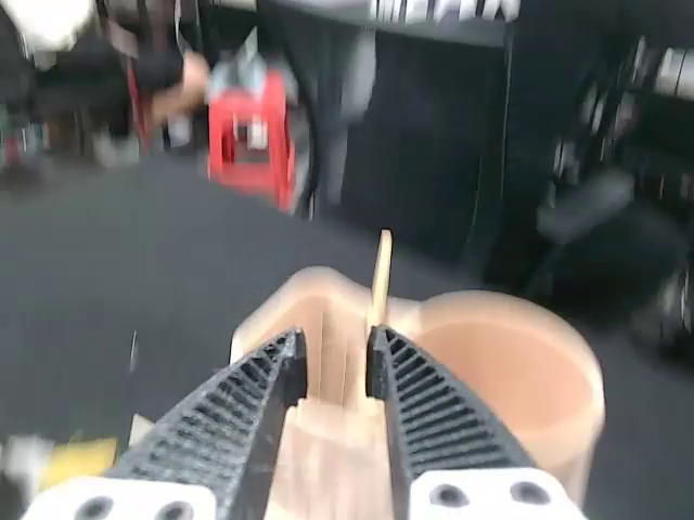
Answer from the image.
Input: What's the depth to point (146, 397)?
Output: roughly 370 millimetres
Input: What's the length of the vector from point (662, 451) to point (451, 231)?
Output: roughly 393 millimetres
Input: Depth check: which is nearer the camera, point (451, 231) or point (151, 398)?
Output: point (151, 398)
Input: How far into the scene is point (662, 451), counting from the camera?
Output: roughly 352 millimetres
